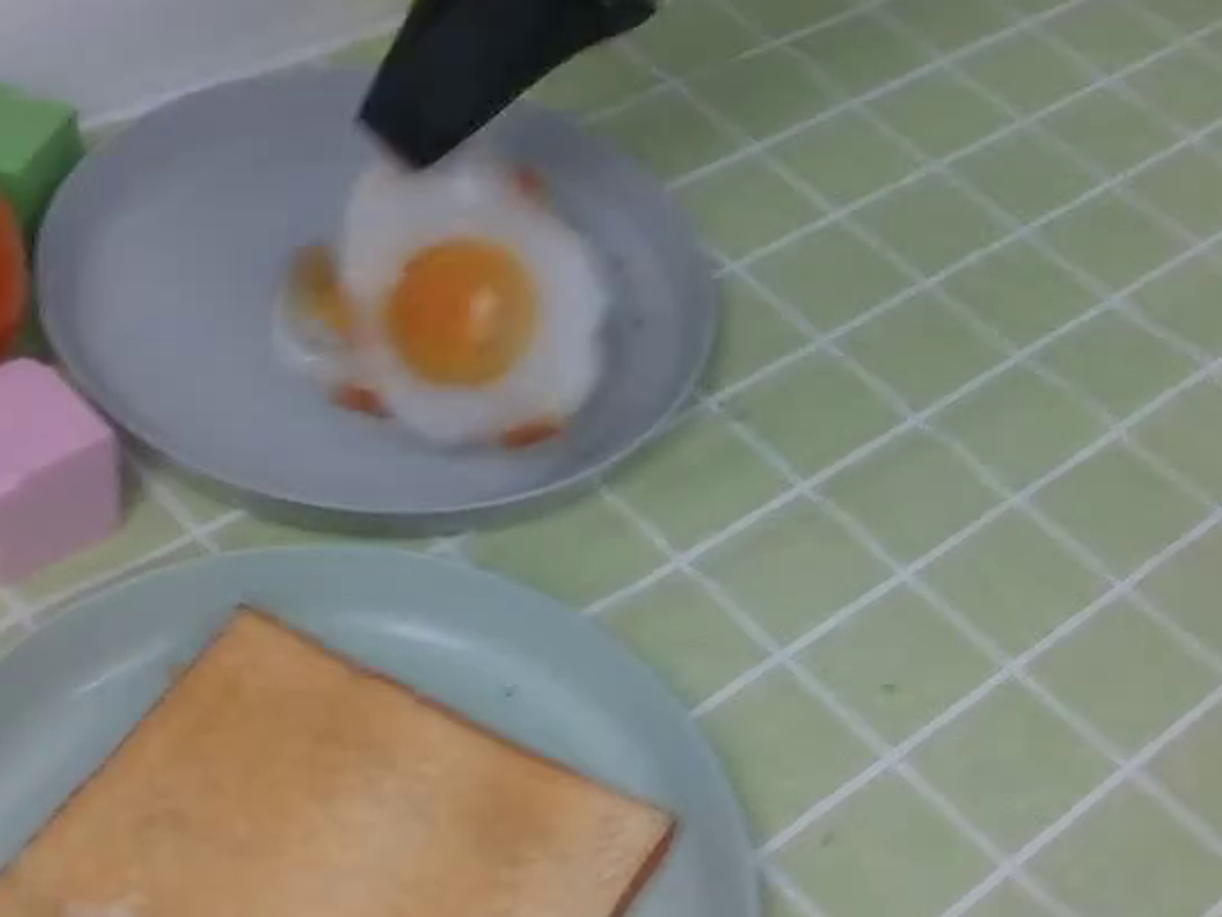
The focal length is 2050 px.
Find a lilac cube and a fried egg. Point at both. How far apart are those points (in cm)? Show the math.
Lilac cube: pixel (14, 439), depth ≈ 49.8 cm
Fried egg: pixel (450, 336), depth ≈ 54.5 cm
Gap in the image plane ≈ 10.3 cm
Depth gap = 54.5 - 49.8 = 4.7 cm
Straight-line distance = √(gap in the image plane² + depth gap²) = √(10.3² + 4.7²) = 11.3 cm
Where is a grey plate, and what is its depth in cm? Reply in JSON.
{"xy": [461, 633], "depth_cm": 51.1}
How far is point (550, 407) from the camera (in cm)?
56.3
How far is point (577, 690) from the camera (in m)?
0.504
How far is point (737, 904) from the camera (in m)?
0.459
